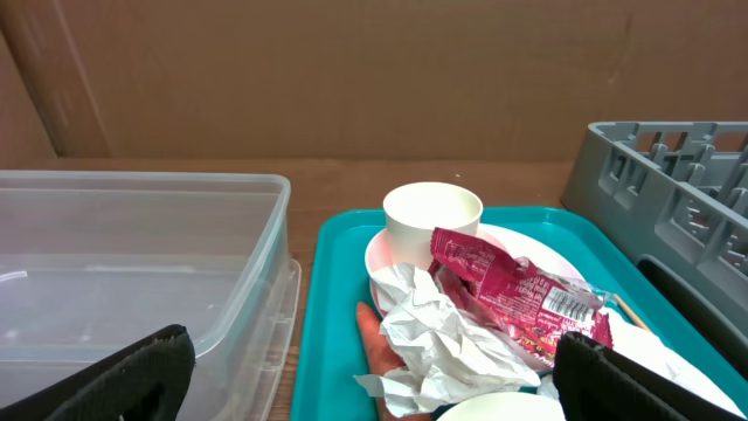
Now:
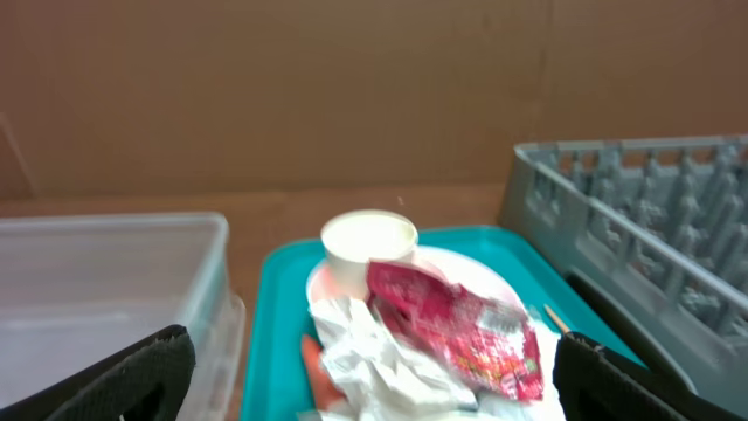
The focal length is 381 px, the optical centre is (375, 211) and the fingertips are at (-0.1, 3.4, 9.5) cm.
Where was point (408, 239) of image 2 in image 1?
[473, 210]
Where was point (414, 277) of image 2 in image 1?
[480, 250]
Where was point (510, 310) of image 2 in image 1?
[580, 293]
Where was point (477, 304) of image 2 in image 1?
[545, 284]
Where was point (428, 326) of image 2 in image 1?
[491, 303]
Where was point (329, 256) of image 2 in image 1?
[390, 224]
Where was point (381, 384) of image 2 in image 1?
[445, 355]
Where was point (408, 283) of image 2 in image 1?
[473, 256]
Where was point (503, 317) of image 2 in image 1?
[572, 300]
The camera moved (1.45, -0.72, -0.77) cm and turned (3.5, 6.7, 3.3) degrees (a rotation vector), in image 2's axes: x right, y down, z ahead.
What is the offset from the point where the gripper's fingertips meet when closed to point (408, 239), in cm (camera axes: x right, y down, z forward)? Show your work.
In image 1: (473, 210)
Lens distortion: small
With the camera's turn undone = (473, 210) rotated by (-3.5, -6.7, -3.3) degrees = (427, 229)
Parallax in x = 427 − 408 = 19 px
Pixels from centre = 427 − 375 = 52 px
Depth = (focal length × move right − pixels from centre × move ahead) / parallax = (381 × 1.45 − 52 × (-0.77)) / 19 = (552.45 − (-40.04)) / 19 = 592.49 / 19 = 31.2 cm
Right of the camera = (x − centre x) × depth / focal length = (408 − 375) × 31.2 / 381 = 2.7 cm
Down from the camera = (y − centre y) × depth / focal length = (239 − 211) × 31.2 / 381 = 2.3 cm
From the fingertips = (right, down, depth) − fingertips = (2.7, 2.3, 31.2) − (-0.1, 3.4, 9.5) = (2.8, -1.1, 21.7) cm
Between the fingers? no
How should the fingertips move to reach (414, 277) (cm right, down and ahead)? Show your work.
In image 1: (480, 250)
Lens distortion: small
With the camera's turn undone = (480, 250) rotated by (-3.5, -6.7, -3.3) degrees = (437, 268)
Parallax in x = 437 − 414 = 23 px
Pixels from centre = 437 − 375 = 62 px
Depth = (focal length × move right − pixels from centre × move ahead) / parallax = (381 × 1.45 − 62 × (-0.77)) / 23 = (552.45 − (-47.74)) / 23 = 600.19 / 23 = 26.1 cm
Right of the camera = (x − centre x) × depth / focal length = (414 − 375) × 26.1 / 381 = 2.7 cm
Down from the camera = (y − centre y) × depth / focal length = (277 − 211) × 26.1 / 381 = 4.5 cm
From the fingertips = (right, down, depth) − fingertips = (2.7, 4.5, 26.1) − (-0.1, 3.4, 9.5) = (2.8, 1.1, 16.6) cm
Between the fingers? no
